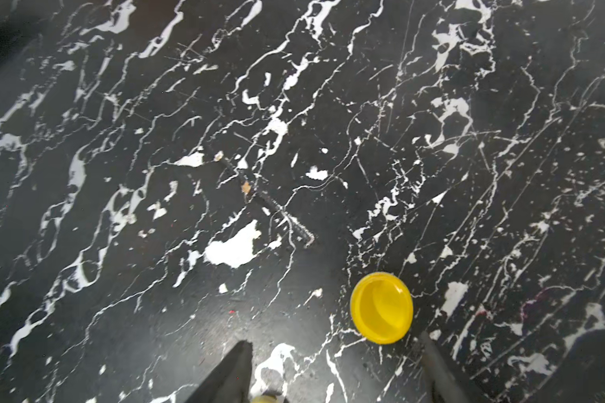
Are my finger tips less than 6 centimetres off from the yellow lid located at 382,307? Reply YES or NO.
YES
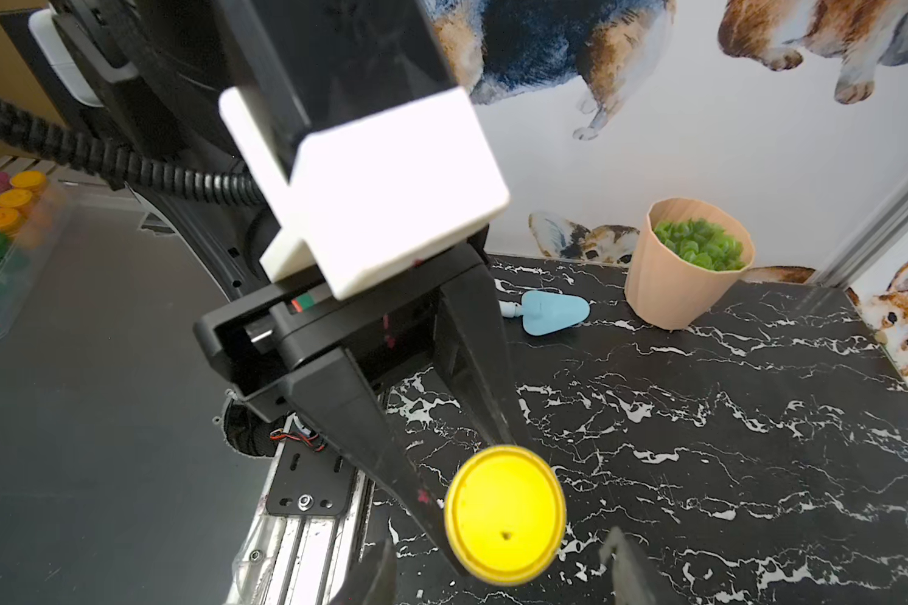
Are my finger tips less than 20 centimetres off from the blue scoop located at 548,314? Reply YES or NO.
NO
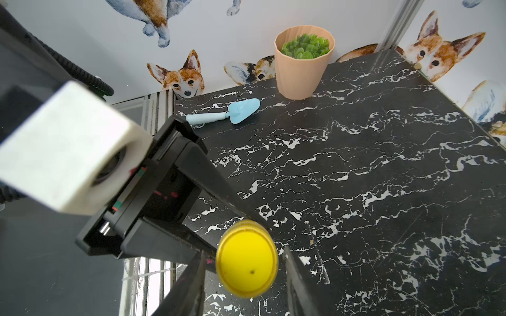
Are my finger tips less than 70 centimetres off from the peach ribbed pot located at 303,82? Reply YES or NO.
YES
